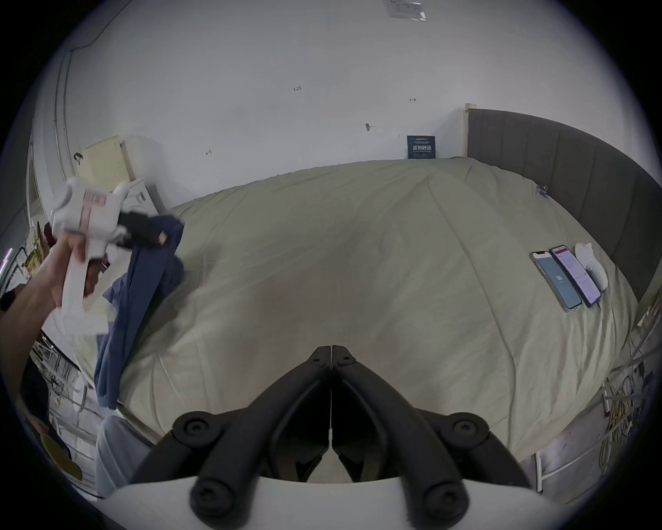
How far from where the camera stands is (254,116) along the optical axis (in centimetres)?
84.4

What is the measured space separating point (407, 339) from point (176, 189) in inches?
66.37

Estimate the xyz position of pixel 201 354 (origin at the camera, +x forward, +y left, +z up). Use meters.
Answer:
(0.227, 0.190, -0.130)

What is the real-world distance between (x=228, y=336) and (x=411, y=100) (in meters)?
1.269

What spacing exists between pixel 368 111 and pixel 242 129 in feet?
2.374

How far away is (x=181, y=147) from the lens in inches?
35.83

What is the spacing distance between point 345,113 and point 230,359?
1148 millimetres

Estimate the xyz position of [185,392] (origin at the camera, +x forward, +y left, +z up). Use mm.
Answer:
(183, 202, -176)

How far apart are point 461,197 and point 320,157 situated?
0.828 meters

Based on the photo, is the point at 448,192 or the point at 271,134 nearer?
the point at 448,192

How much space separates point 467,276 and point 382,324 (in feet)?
0.525

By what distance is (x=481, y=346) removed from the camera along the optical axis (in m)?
0.177

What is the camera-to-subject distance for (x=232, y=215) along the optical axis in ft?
1.953

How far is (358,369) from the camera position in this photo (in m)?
0.081

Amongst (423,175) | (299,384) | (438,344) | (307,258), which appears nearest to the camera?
(299,384)

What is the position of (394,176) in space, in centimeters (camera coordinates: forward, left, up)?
(62.4, -22.4, 31.3)

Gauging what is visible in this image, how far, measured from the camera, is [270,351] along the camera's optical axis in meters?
0.225

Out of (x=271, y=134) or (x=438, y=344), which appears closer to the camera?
(x=438, y=344)

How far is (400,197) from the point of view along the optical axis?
0.473 metres

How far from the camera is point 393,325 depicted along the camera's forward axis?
22.6 cm

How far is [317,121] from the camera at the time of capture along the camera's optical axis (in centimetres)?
87.8

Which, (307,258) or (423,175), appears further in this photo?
(423,175)

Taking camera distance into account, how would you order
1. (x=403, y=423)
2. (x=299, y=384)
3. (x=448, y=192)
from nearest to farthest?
1. (x=403, y=423)
2. (x=299, y=384)
3. (x=448, y=192)
